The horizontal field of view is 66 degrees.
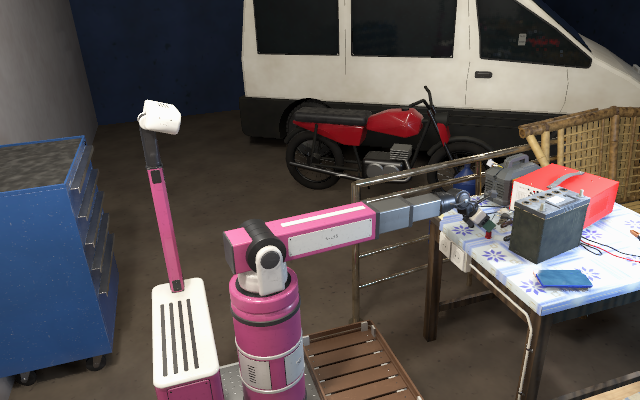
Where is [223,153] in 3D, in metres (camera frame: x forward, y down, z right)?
(5.106, -0.483, -1.002)

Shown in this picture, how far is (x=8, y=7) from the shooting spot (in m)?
3.210

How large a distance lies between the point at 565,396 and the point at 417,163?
2999 millimetres

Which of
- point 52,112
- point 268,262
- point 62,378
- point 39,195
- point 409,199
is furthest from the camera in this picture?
point 52,112

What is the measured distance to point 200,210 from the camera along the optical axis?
388.7cm

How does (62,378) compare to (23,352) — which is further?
(62,378)

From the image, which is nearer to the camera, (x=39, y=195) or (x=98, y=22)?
(x=39, y=195)

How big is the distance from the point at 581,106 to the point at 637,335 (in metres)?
2.011

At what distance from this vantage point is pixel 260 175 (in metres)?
4.513

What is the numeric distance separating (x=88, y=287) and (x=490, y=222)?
5.496ft

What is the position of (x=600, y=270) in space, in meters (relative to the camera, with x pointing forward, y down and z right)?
(1.679, 0.241, 0.958)

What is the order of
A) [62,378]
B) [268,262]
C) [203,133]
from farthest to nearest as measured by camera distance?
[203,133] → [62,378] → [268,262]

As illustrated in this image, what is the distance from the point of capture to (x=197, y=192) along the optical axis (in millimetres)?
4212

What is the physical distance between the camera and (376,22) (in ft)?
13.390

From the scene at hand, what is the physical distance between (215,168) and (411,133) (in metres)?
2.034

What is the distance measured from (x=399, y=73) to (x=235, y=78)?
302.7 cm

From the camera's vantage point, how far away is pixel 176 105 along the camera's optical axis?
6461mm

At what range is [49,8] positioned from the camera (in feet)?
14.729

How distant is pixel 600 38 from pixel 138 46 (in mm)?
6106

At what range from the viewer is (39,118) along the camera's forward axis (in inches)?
138.19

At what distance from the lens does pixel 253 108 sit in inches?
189.46

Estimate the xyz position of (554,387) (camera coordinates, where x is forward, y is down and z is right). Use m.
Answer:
(2.142, 0.817, 1.022)

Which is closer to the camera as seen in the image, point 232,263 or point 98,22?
point 232,263
